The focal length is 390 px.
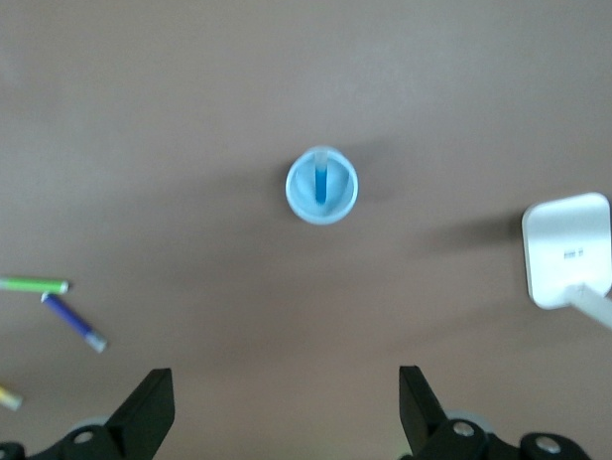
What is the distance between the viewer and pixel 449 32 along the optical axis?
1.676 ft

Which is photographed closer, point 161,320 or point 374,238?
point 374,238

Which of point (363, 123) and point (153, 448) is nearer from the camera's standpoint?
point (153, 448)

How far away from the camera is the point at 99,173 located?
0.591 m

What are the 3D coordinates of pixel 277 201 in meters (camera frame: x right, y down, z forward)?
(-0.044, -0.044, 0.587)

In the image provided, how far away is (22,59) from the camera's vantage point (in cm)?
55.2

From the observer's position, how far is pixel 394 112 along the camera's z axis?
21.38 inches

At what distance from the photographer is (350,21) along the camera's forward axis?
0.515 metres

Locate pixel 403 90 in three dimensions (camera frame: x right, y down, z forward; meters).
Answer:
(0.136, -0.194, 0.535)

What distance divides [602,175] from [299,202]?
444 millimetres

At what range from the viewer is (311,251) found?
605mm

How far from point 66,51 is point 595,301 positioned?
819 millimetres

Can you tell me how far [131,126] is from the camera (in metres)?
0.570

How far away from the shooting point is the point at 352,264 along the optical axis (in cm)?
60.7

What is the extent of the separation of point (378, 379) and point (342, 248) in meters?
0.245

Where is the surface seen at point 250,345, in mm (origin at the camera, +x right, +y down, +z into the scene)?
(-95, 197, 655)

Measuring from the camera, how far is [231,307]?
638mm

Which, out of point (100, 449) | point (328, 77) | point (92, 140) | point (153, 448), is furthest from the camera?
point (92, 140)

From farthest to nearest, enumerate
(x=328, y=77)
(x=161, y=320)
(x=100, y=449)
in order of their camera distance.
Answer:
(x=161, y=320) → (x=328, y=77) → (x=100, y=449)

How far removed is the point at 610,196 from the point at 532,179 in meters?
0.120

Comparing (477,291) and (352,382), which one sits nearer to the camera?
(477,291)

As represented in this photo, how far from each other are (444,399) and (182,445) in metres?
0.495

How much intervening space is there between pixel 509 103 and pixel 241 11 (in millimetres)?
391
